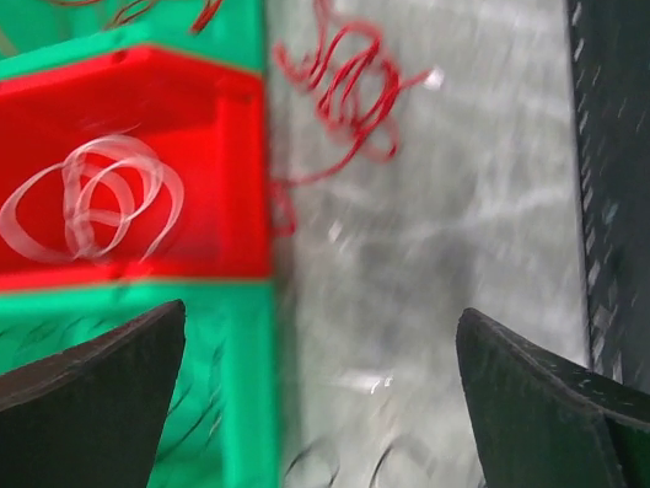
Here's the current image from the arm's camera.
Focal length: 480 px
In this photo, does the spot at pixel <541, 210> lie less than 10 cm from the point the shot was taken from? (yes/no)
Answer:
No
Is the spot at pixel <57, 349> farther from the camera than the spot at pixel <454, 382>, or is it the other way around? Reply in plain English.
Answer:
My answer is the spot at pixel <57, 349>.
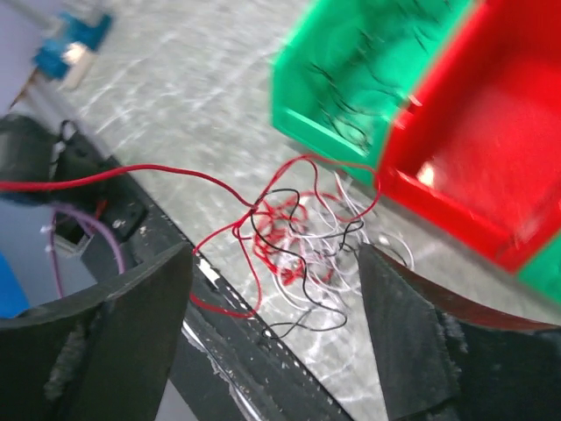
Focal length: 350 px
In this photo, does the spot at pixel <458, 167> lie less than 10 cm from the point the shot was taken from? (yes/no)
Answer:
No
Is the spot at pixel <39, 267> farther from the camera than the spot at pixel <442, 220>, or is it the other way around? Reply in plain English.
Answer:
My answer is the spot at pixel <39, 267>.
